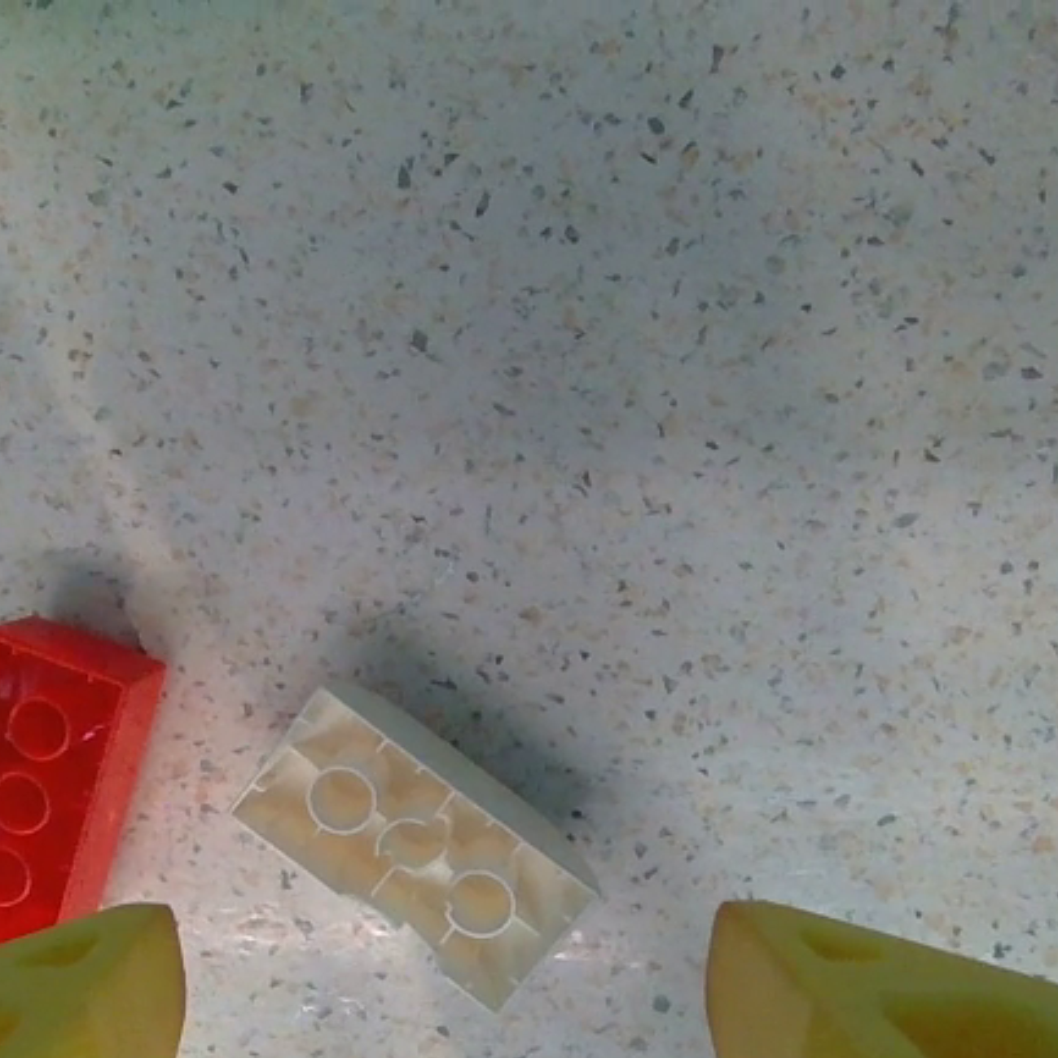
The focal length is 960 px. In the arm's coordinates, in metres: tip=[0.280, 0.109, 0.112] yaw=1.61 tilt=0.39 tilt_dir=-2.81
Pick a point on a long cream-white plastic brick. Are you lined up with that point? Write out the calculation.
Long cream-white plastic brick: at (416, 846)
Where the gripper would land: (499, 721)
Offset right in the picture: about -0.015 m
Offset up in the picture: about -0.019 m
Picture right, in the arm's axes = (cos(yaw), sin(yaw)) = (cos(1.61), sin(1.61)) = (-0.039, 0.999)
Picture up, in the arm's axes = (-sin(yaw), cos(yaw)) = (-0.999, -0.039)
Move = offset right * picture right + offset up * picture up = -0.015 * (-0.039, 0.999) + (-0.019) * (-0.999, -0.039) = (0.020, -0.014) m
Target = tip + move = (0.280, 0.109) + (0.020, -0.014) = (0.300, 0.095) m
Distance to move = sqrt(0.020^2 + (-0.014)^2) = 0.024 m
Lined up (within 0.02 m)? 0.024 >= 0.02, so no
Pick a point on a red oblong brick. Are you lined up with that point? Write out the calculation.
Red oblong brick: at (35, 775)
Where the gripper would land: (499, 721)
Offset right in the picture: about -0.089 m
Offset up in the picture: about -0.008 m
Picture right, in the arm's axes = (cos(yaw), sin(yaw)) = (cos(1.61), sin(1.61)) = (-0.039, 0.999)
Picture up, in the arm's axes = (-sin(yaw), cos(yaw)) = (-0.999, -0.039)
Move = offset right * picture right + offset up * picture up = -0.089 * (-0.039, 0.999) + (-0.008) * (-0.999, -0.039) = (0.011, -0.089) m
Target = tip + move = (0.280, 0.109) + (0.011, -0.089) = (0.291, 0.020) m
Distance to move = sqrt(0.011^2 + (-0.089)^2) = 0.090 m
Lined up (within 0.02 m)? 0.090 >= 0.02, so no
